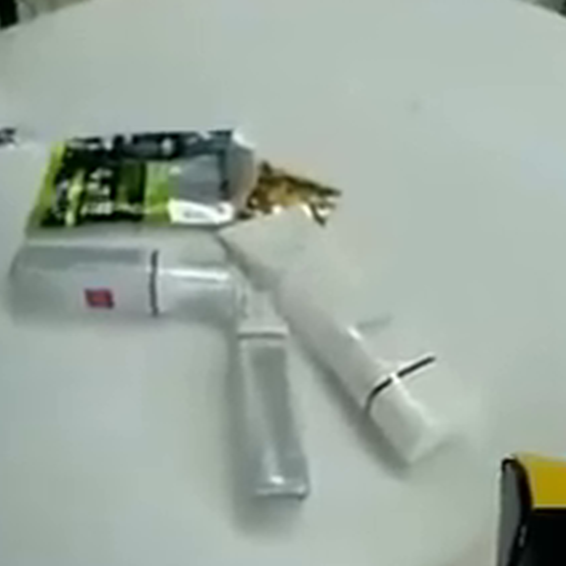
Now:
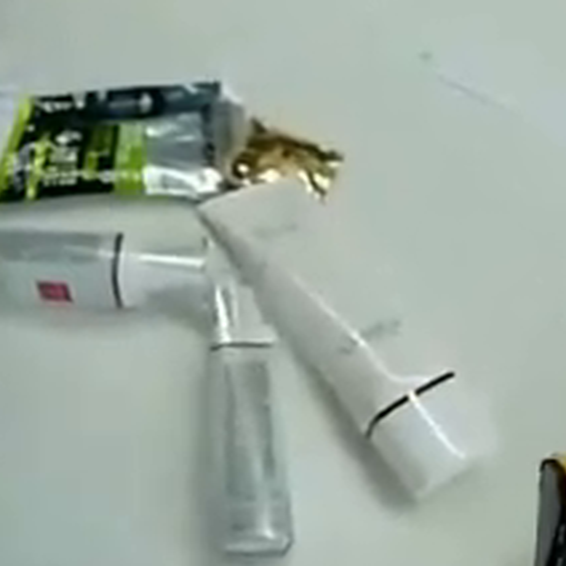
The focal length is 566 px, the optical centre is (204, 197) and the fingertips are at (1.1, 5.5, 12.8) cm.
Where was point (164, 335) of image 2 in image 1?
[193, 333]
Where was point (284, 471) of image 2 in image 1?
[298, 432]
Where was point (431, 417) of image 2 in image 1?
[417, 389]
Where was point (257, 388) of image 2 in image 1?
[275, 367]
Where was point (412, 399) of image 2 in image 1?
[395, 381]
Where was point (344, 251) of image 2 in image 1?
[343, 266]
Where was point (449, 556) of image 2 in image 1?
[438, 509]
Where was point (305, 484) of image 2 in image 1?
[317, 448]
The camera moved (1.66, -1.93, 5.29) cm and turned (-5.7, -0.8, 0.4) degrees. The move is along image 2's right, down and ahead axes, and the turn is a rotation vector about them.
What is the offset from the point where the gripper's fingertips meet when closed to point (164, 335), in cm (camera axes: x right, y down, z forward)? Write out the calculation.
Match in image 1: (193, 333)
Lens distortion: small
Corrected for the turn = (193, 333) rotated by (5.7, 0.8, -0.4) degrees = (202, 275)
Parallax in y = 275 − 335 = -60 px
Pixels from centre = 275 − 197 = 78 px
Depth = (focal length × move down − pixels from centre × move ahead) ÷ parallax = (566 × (-1.93) − 78 × 5.29) ÷ (-60) = (-1092.38 − 412.62) ÷ (-60) = -1505 ÷ (-60) = 25.1 cm
Right of the camera = (x − centre x) × depth ÷ focal length = (164 − 204) × 25.1 ÷ 566 = -1.8 cm
Down from the camera = (y − centre y) × depth ÷ focal length = (335 − 197) × 25.1 ÷ 566 = 6.1 cm
From the fingertips = (right, down, depth) − fingertips = (-1.8, 6.1, 25.1) − (1.1, 5.5, 12.8) = (-2.9, 0.6, 12.3) cm
Would the fingertips close on that exact spot? no
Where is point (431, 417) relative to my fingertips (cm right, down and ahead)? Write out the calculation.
Match in image 1: (417, 389)
Lens distortion: significant, but it mostly cancels in the depth
Corrected for the turn = (417, 389) rotated by (5.7, 0.8, -0.4) degrees = (421, 327)
Parallax in y = 327 − 417 = -90 px
Pixels from centre = 327 − 197 = 130 px
Depth = (focal length × move down − pixels from centre × move ahead) ÷ parallax = (566 × (-1.93) − 130 × 5.29) ÷ (-90) = (-1092.38 − 687.7) ÷ (-90) = -1780.08 ÷ (-90) = 19.8 cm
Right of the camera ≈ 8.9 cm
Down from the camera ≈ 8.7 cm
From the fingertips = (right, down, depth) − fingertips = (8.9, 8.7, 19.8) − (1.1, 5.5, 12.8) = (7.8, 3.2, 7.0) cm
Would the fingertips close on that exact spot? no
